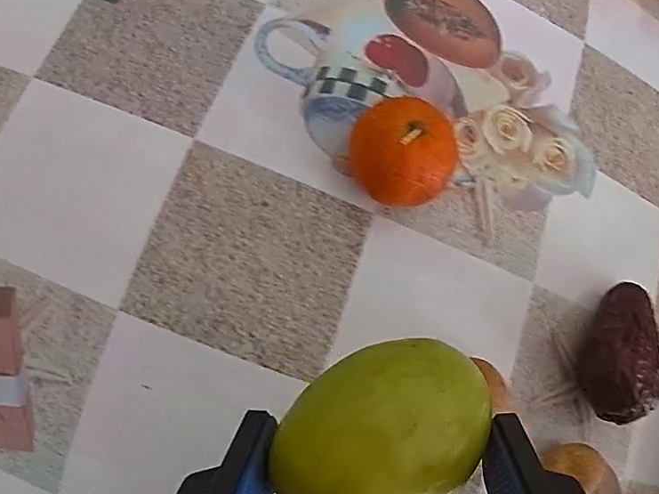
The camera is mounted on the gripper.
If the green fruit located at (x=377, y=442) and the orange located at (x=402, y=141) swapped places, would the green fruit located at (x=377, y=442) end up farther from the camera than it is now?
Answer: Yes.
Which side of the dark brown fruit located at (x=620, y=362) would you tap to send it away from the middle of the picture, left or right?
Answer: Left.
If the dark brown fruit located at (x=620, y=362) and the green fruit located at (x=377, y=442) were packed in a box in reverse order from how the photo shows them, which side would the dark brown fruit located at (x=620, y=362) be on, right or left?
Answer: Left.
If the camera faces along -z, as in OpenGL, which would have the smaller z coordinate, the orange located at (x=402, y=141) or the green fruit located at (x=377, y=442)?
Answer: The orange.
